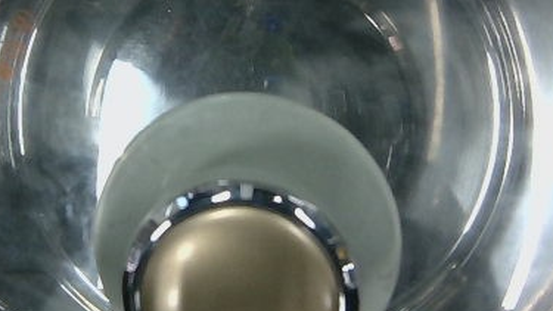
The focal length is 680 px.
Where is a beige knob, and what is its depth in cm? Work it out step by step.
Location: (242, 288)
Opposite edges: (140, 300), (338, 300)
Size in pixels = 338 - 140 = 198 px
Real size ≈ 3.6 cm
Distance = focal length * real size / size in pixels = 680 * 3.6 / 198 = 12.4 cm
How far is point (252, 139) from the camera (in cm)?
13.9
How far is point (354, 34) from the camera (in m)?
0.266
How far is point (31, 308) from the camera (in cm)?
22.4
